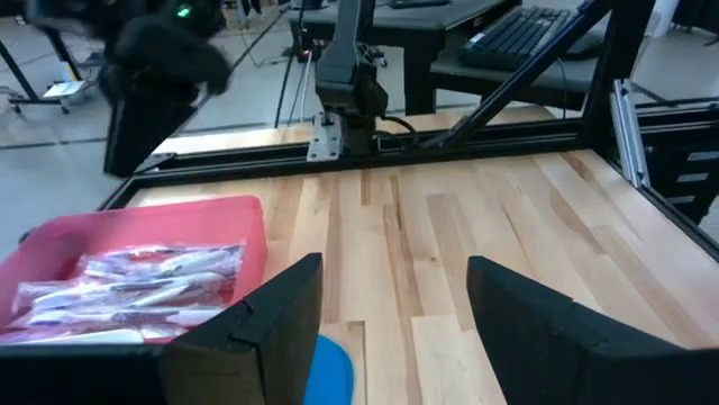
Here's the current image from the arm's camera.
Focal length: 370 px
Question: Work out how far the point at 673,330 is from the camera's viewpoint. Tell me briefly.
Answer: About 0.31 m.

Question: Give me the range from the camera to the point at 645,261. Tell me briefly.
Answer: Somewhere near 0.38 m.

Question: Could you check if the point at 53,204 is closer to the camera than 4 m?
Answer: Yes.

Question: Depth check: which is nearer the camera, the point at 325,70 or the point at 17,162? Tell me briefly.
Answer: Looks like the point at 325,70.

Question: So how far away from us is the point at 431,275 in this picture? Tell me briefly.
Answer: Around 0.39 m.

Question: Looking at this photo, what's the depth of the point at 339,303? Tell me briefly.
Answer: Roughly 0.37 m from the viewpoint.

Question: I'm wondering how far the point at 673,330 is from the point at 325,70. Tell me briefly.
Answer: Approximately 0.47 m.

